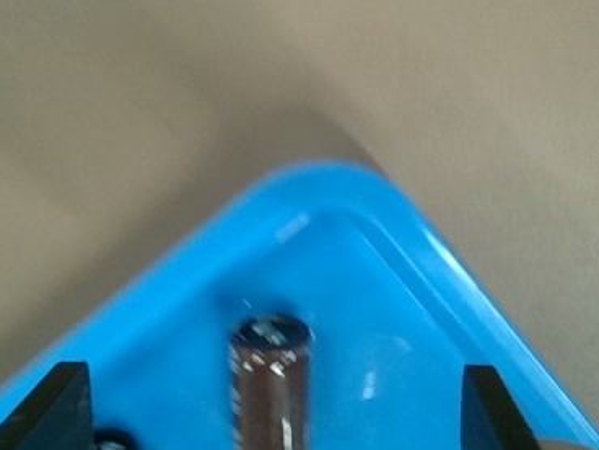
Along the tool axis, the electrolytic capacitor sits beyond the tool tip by 5.2 centimetres.
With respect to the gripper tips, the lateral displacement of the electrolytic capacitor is 0.5 centimetres left.
